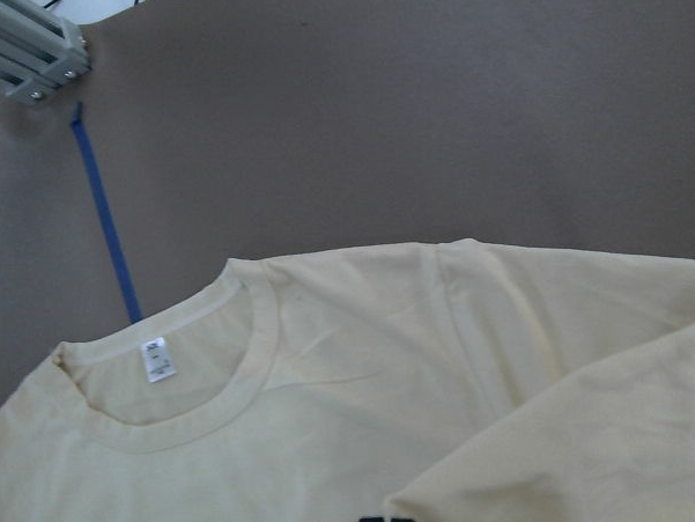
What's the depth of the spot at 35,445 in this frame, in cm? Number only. 38.1
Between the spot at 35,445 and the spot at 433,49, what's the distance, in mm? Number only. 382
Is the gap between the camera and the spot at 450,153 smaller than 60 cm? yes
